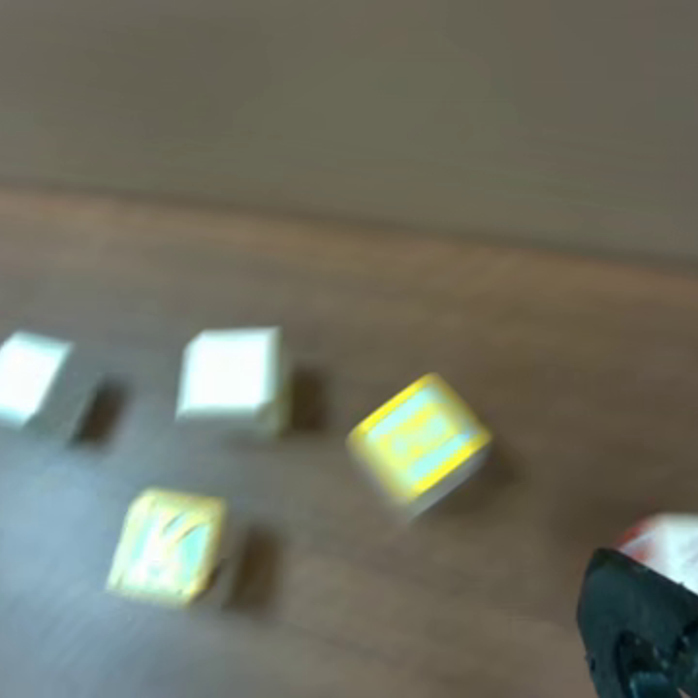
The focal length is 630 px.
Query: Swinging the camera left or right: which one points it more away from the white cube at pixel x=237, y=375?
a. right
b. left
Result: a
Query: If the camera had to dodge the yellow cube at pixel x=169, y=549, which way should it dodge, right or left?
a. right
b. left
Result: a
